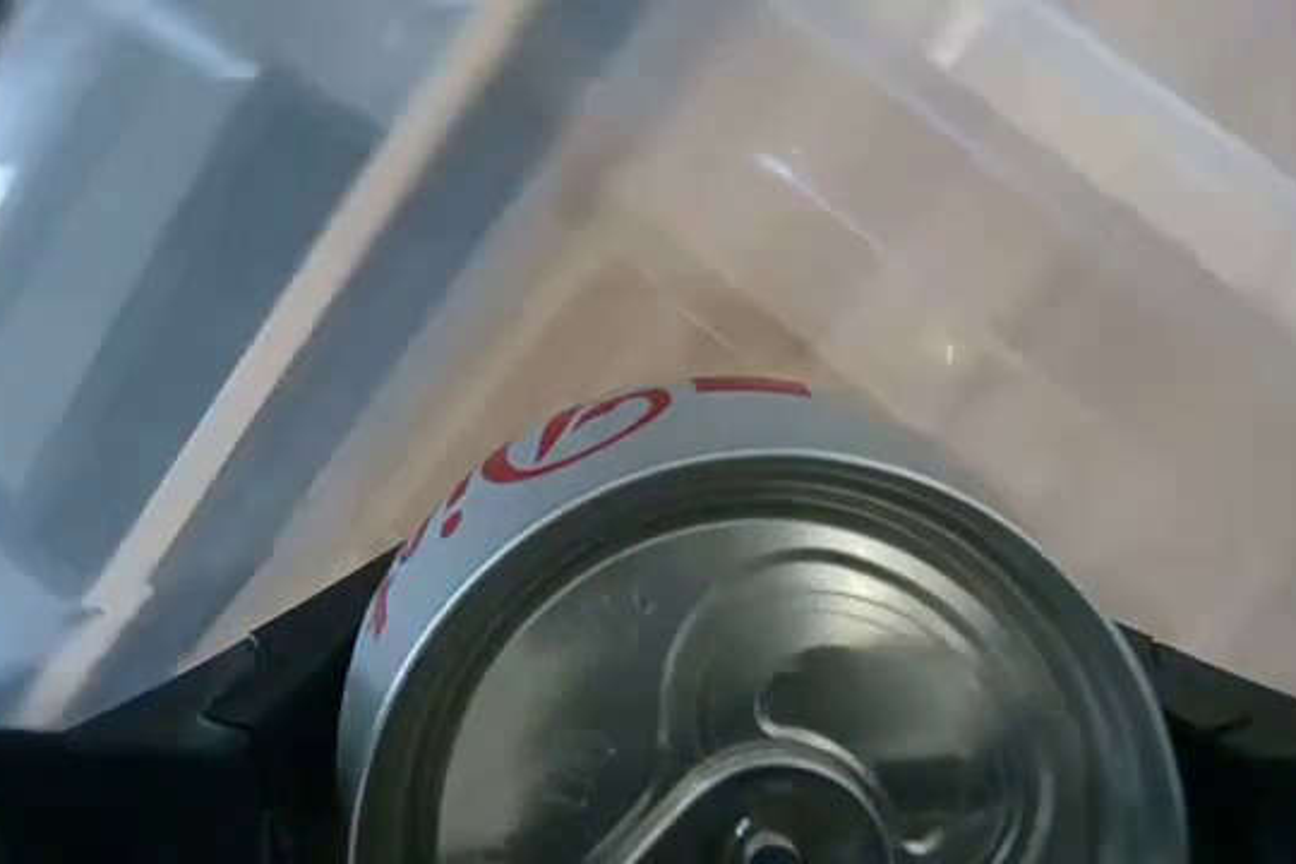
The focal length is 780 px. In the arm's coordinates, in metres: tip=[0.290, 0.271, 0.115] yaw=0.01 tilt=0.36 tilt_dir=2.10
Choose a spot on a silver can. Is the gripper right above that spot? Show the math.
Silver can: at (757, 649)
Going straight down, the gripper lands at: (678, 575)
Offset right in the image ≈ 0.011 m
Offset up in the image ≈ 0.002 m
Image right, in the arm's axes = (cos(yaw), sin(yaw)) = (cos(0.01), sin(0.01)) = (1.000, 0.010)
Image up, in the arm's axes = (-sin(yaw), cos(yaw)) = (-0.010, 1.000)
Move = offset right * image right + offset up * image up = 0.011 * (1.000, 0.010) + 0.002 * (-0.010, 1.000) = (0.011, 0.002) m
Target = tip + move = (0.290, 0.271) + (0.011, 0.002) = (0.301, 0.273) m
Distance to move = sqrt(0.011^2 + 0.002^2) = 0.011 m
Lined up (within 0.02 m)? 0.011 < 0.02, so yes
